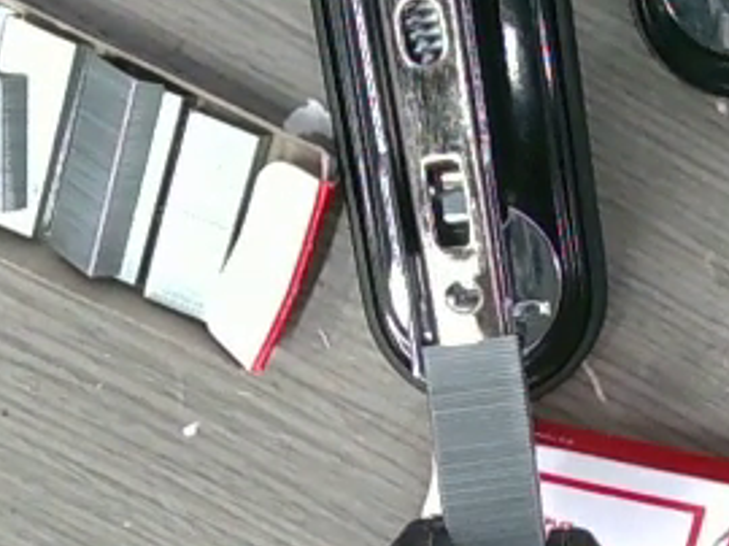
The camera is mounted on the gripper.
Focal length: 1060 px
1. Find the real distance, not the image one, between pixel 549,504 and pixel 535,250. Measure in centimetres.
About 4.4 centimetres apart.
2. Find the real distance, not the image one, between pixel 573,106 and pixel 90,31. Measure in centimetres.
About 8.2 centimetres apart.
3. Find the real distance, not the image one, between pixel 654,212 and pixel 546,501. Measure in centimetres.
About 5.2 centimetres apart.
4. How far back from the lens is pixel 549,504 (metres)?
About 0.178 metres from the camera.
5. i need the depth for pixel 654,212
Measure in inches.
I'd say 7.0 inches.
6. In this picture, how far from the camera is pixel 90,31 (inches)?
Its depth is about 7.6 inches.
